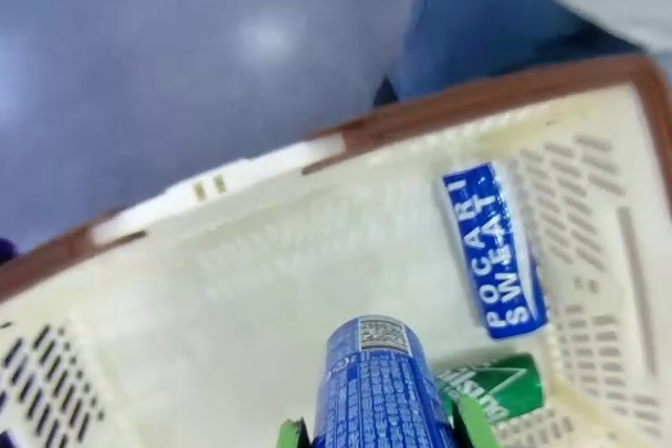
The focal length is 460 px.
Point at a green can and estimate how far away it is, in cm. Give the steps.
Position in the image: (505, 385)
Opposite edges: (484, 363), (497, 422)
Span in the image = √((497 − 484)² + (422 − 363)²) = 60 px
Real span ≈ 4.7 cm
Distance = focal length × real span ÷ span in the image = 460 × 4.7 ÷ 60 = 36.0 cm
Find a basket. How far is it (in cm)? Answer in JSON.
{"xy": [135, 357], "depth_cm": 34.5}
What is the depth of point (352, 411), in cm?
13.6
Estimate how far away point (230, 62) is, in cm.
89.9
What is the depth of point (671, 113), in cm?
16.1
